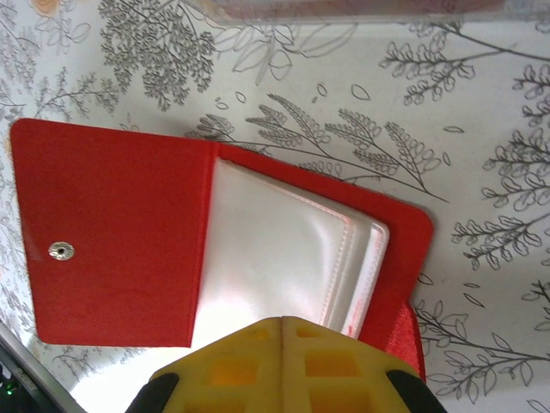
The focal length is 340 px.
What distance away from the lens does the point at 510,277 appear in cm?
9.0

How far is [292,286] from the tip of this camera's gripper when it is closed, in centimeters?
2.8

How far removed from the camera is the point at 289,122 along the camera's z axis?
0.392ft

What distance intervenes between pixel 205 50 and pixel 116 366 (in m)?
0.219

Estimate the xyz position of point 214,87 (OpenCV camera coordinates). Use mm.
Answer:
(-26, -48, 136)

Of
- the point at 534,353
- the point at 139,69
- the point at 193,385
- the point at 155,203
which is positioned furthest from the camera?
the point at 139,69

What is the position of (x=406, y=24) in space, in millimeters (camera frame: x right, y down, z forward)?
(36, -50, 92)

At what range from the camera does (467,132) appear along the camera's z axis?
8.9 centimetres

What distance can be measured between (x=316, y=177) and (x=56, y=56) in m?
0.189

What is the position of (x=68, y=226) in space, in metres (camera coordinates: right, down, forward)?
(-0.082, 0.008, 0.131)

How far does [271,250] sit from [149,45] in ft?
0.364

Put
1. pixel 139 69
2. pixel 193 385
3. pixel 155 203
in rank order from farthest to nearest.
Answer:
pixel 139 69 → pixel 155 203 → pixel 193 385

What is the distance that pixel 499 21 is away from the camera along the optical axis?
0.266ft

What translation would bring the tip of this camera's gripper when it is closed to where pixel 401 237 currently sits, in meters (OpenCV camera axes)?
(0.037, -0.026, 0.009)

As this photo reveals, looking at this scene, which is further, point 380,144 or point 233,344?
point 380,144

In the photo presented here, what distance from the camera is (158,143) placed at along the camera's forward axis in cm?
12.6

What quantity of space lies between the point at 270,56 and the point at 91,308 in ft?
0.423

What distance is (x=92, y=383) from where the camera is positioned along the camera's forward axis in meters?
0.263

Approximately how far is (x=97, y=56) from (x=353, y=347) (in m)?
0.190

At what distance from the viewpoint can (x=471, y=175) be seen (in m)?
0.091

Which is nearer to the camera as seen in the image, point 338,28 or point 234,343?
point 234,343

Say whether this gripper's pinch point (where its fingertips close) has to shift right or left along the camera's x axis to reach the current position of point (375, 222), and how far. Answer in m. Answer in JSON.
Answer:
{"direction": "right", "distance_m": 0.029}

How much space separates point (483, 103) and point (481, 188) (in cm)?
2.2

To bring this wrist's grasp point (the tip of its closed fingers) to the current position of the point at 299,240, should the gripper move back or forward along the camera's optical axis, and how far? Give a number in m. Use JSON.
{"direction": "forward", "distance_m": 0.022}

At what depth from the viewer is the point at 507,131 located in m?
0.084

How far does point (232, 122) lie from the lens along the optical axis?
0.439 feet

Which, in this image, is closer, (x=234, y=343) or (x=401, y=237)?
(x=234, y=343)
